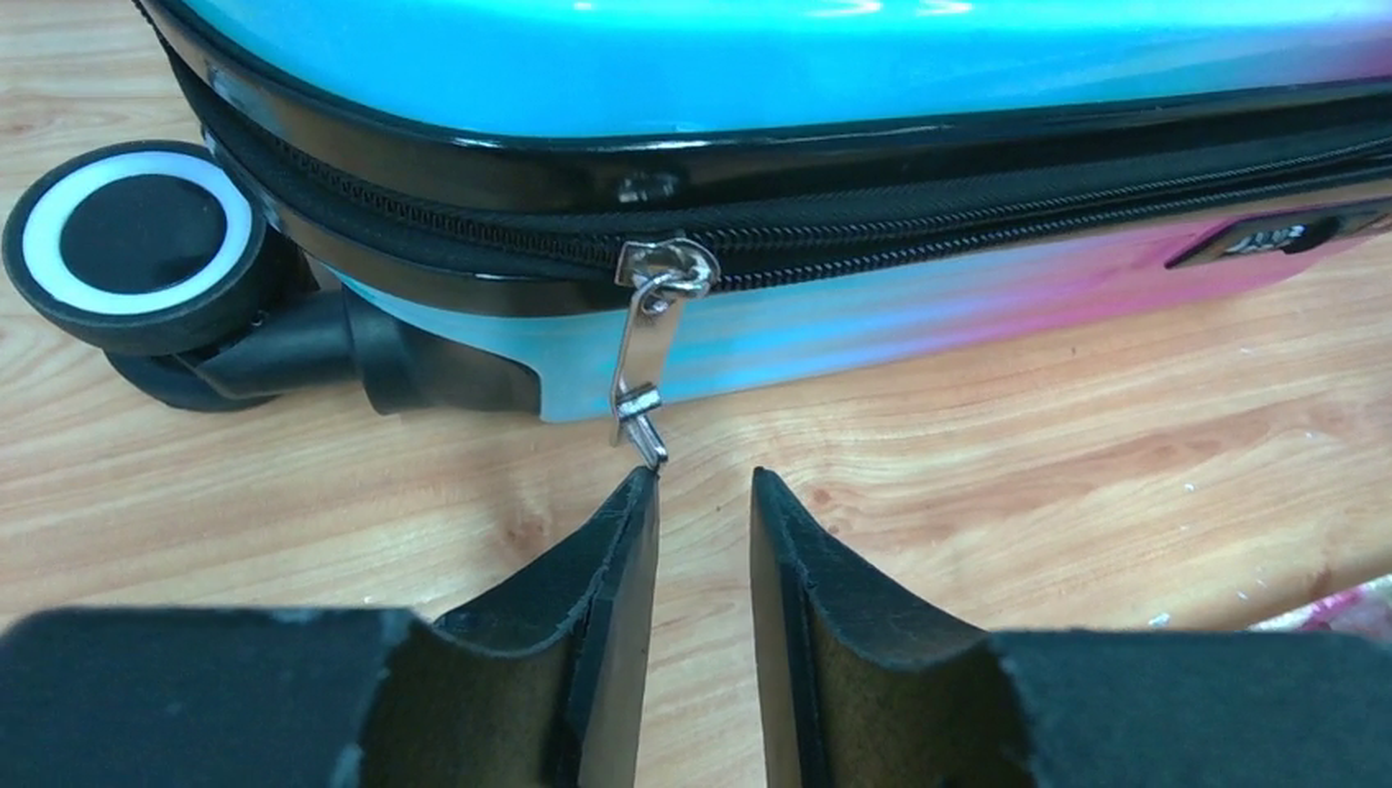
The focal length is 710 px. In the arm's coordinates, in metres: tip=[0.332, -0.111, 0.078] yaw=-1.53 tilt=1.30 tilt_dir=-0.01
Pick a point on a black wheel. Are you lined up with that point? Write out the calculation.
Black wheel: at (132, 238)
Spot straight below the gripper: (660, 549)
Gap right in the picture ~ -0.132 m
Gap up in the picture ~ 0.055 m
Picture right, in the arm's axes = (cos(yaw), sin(yaw)) = (cos(-1.53), sin(-1.53)) = (0.041, -0.999)
Picture up, in the arm's axes = (-sin(yaw), cos(yaw)) = (0.999, 0.041)
Move = gap right * picture right + gap up * picture up = -0.132 * (0.041, -0.999) + 0.055 * (0.999, 0.041) = (0.050, 0.134) m
Target = tip + move = (0.332, -0.111) + (0.050, 0.134) = (0.382, 0.023) m
Length of the move = sqrt(0.050**2 + 0.134**2) = 0.143 m
Lined up (within 0.02 m)? 0.143 >= 0.02, so no
